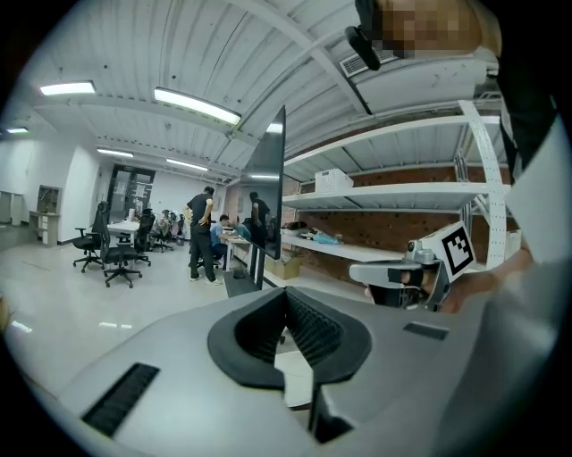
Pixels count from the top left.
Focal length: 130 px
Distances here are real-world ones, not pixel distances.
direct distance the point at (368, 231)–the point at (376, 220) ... 0.14m
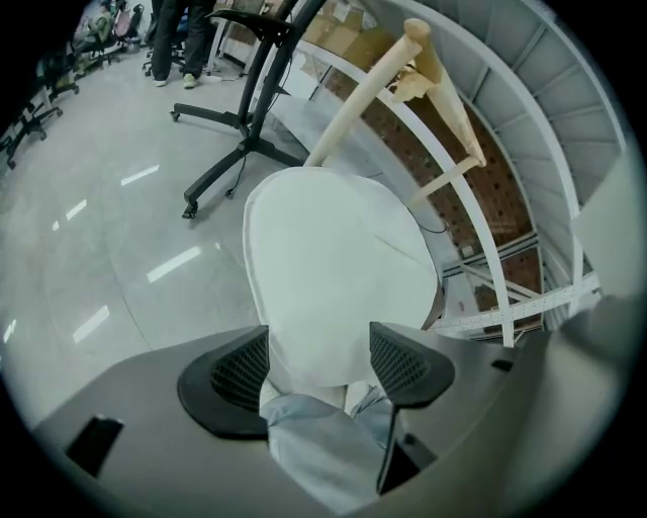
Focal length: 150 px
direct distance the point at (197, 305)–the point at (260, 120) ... 0.74m
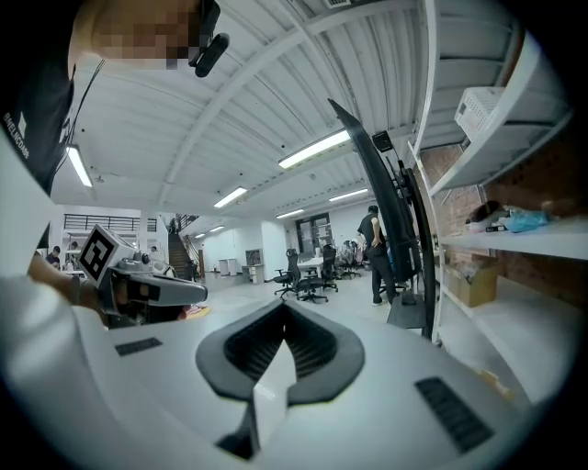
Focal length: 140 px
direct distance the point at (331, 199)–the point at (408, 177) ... 3.80m
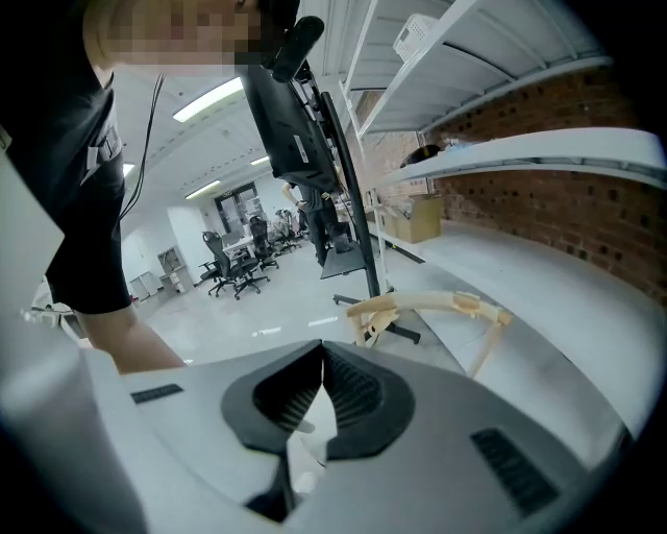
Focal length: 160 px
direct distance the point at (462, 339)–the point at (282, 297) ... 1.83m
